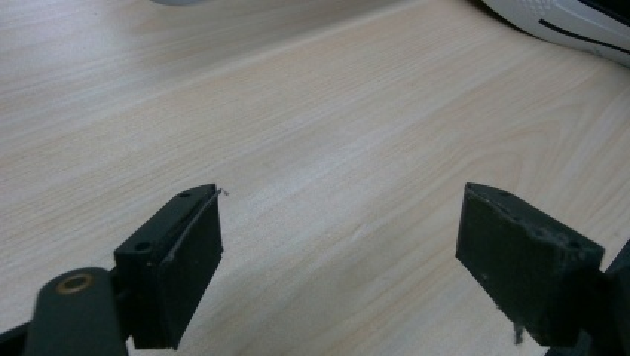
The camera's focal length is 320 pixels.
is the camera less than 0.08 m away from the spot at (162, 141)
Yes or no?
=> No.
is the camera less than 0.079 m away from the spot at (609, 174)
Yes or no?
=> No.
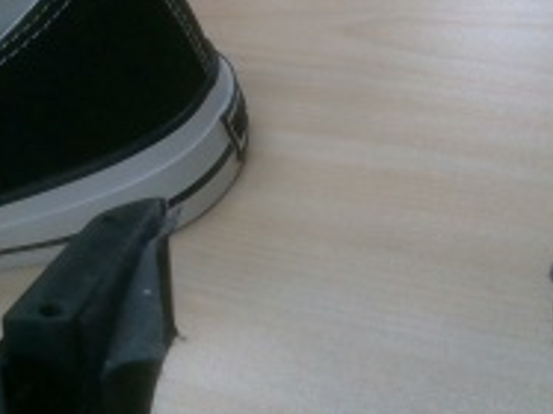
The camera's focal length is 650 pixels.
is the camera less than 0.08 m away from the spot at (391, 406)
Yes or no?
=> No.
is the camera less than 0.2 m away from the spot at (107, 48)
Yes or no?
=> Yes.
